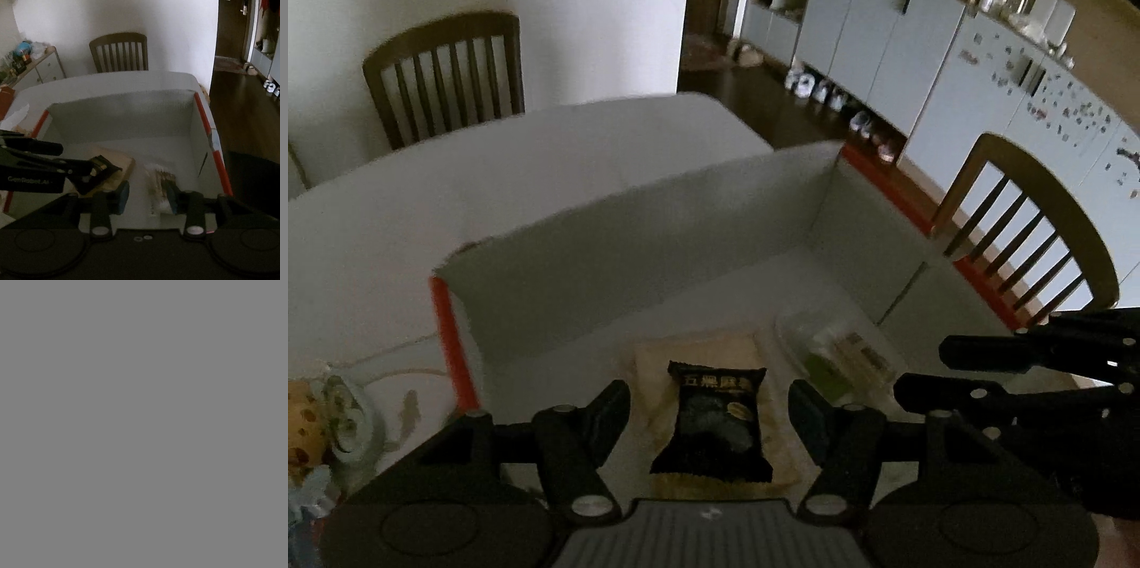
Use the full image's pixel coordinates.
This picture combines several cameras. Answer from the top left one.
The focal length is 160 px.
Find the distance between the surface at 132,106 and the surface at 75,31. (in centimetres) 119
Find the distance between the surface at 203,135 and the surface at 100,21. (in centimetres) 120
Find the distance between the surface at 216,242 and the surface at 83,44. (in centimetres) 141
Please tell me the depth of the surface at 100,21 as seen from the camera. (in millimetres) 931
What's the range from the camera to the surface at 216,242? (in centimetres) 4
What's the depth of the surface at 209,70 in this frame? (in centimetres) 115
